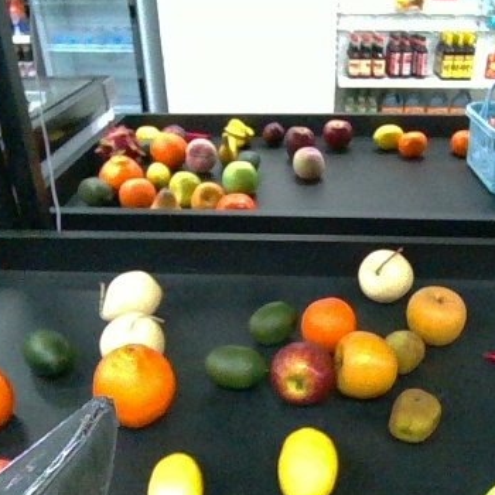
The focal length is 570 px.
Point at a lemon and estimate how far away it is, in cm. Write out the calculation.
Pixel: (310, 463)
Edges: (277, 469), (337, 469)
Size in the image = 337 - 277 = 60 px
Physical size: about 6.1 cm
Depth = focal length * physical size / size in the image = 570 * 6.1 / 60 = 58.0 cm
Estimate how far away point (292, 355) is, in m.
0.696
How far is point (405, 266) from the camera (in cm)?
90.2
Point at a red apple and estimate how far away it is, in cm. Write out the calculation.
Pixel: (303, 374)
Edges: (270, 372), (334, 372)
Size in the image = 334 - 270 = 64 px
Physical size: about 7.9 cm
Depth = focal length * physical size / size in the image = 570 * 7.9 / 64 = 70.4 cm
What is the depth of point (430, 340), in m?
0.808
